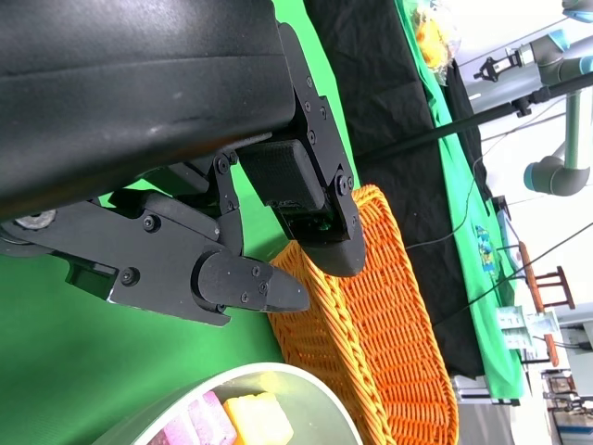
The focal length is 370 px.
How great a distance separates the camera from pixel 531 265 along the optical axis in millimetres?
980

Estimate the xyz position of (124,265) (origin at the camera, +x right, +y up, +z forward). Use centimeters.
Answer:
(-4.5, -1.1, 9.2)

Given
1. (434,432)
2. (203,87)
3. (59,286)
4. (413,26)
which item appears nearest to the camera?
(203,87)

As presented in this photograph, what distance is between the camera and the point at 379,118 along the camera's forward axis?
82.5 cm

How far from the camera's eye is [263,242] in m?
0.346

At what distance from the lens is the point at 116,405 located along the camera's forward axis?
20.3 cm

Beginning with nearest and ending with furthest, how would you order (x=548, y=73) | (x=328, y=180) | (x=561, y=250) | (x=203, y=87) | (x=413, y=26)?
(x=203, y=87) < (x=328, y=180) < (x=413, y=26) < (x=548, y=73) < (x=561, y=250)

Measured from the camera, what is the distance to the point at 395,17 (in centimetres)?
75.2

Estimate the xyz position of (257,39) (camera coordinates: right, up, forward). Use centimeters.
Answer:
(-1.1, 4.4, 8.7)

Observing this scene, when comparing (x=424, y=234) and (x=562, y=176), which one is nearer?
(x=424, y=234)

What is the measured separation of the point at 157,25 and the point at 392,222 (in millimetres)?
355

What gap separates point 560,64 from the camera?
3.642 feet

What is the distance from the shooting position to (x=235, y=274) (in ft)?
0.402

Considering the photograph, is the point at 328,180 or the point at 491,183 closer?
the point at 328,180

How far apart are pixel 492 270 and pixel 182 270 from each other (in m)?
0.968

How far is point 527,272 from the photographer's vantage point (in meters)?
0.969

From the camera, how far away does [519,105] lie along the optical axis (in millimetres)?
691

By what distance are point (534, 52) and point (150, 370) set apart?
53.95 inches

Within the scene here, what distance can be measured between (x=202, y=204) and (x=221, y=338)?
0.569 ft

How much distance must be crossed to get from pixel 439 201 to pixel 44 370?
78.8 cm

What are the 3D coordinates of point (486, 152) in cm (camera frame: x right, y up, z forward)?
(84.9, 32.6, 166.5)

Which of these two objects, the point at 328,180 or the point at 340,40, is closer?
the point at 328,180

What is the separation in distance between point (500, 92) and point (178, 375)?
1.533 metres
